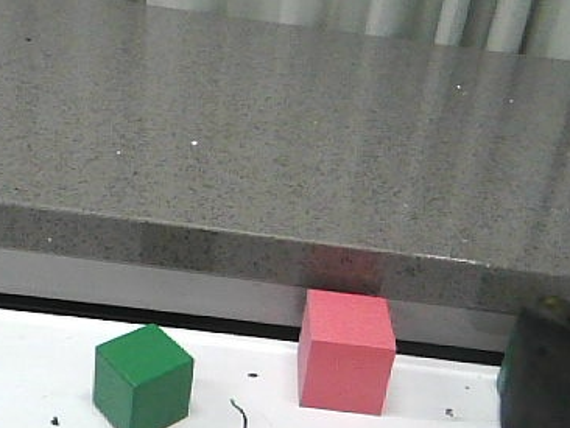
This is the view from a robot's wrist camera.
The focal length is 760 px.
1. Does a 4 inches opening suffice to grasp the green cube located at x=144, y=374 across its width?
Yes.
